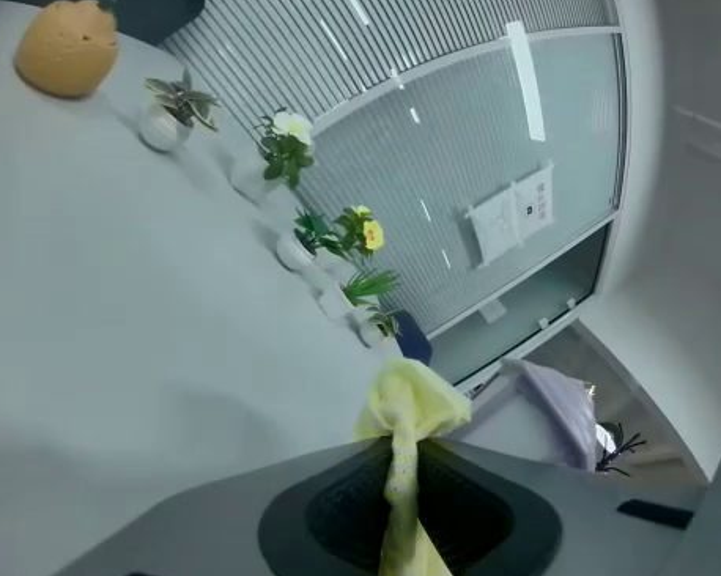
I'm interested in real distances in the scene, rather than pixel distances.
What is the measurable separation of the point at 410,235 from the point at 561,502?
95.8 centimetres

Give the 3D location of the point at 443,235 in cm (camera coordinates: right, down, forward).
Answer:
(34.5, -23.2, 96.8)

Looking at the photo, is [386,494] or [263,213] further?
[263,213]

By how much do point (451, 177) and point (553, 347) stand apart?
274.3 centimetres

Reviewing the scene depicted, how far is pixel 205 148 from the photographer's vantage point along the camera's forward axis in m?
0.340

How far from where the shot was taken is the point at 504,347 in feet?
6.108

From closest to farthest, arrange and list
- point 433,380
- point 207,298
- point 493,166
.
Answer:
point 433,380 → point 207,298 → point 493,166

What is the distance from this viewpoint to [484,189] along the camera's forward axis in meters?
0.875

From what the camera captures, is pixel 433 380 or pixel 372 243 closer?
pixel 433 380

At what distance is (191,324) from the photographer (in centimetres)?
15.7

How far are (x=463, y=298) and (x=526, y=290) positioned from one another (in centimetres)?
125.6

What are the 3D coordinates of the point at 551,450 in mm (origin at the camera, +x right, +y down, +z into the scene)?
(88, 75, 73)

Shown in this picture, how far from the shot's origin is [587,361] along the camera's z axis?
1.993 meters

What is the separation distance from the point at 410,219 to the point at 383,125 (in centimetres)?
35.1

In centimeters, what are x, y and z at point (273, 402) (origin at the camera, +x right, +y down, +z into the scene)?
(-7.3, 8.9, 17.5)

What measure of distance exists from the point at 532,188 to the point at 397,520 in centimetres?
124.9

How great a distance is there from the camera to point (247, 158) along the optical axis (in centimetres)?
34.8

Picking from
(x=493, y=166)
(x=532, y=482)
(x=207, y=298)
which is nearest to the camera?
(x=532, y=482)

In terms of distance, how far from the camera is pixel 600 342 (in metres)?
1.523

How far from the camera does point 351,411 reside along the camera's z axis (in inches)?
10.27

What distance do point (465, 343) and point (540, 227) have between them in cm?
133.0

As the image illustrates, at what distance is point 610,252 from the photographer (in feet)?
4.232

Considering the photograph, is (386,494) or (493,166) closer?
(386,494)
